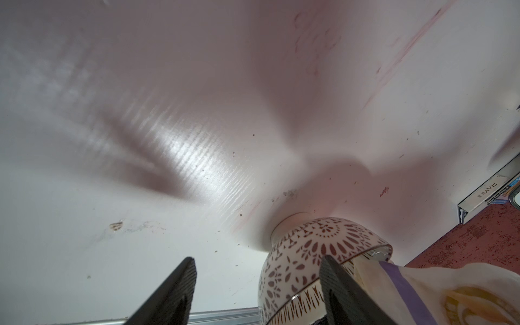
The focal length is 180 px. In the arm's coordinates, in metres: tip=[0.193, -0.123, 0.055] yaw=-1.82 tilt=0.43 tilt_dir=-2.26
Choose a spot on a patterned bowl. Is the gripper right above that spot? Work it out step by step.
Patterned bowl: at (280, 302)
Going straight down, the gripper lands at: (233, 199)
Gap right in the image ≈ 0.010 m
Gap up in the image ≈ -0.030 m
Image right, in the arm's axes = (cos(yaw), sin(yaw)) = (cos(-1.82), sin(-1.82)) = (-0.247, -0.969)
Image up, in the arm's axes = (-sin(yaw), cos(yaw)) = (0.969, -0.247)
Move = gap right × image right + gap up × image up = 0.010 × (-0.247, -0.969) + (-0.030) × (0.969, -0.247) = (-0.032, -0.002) m
New position = tip + move = (0.193, -0.123) + (-0.032, -0.002) = (0.161, -0.125) m
Length of the move = √((-0.032)² + (-0.002)²) = 0.032 m
Lined up (within 0.02 m)? 0.032 ≥ 0.02, so no
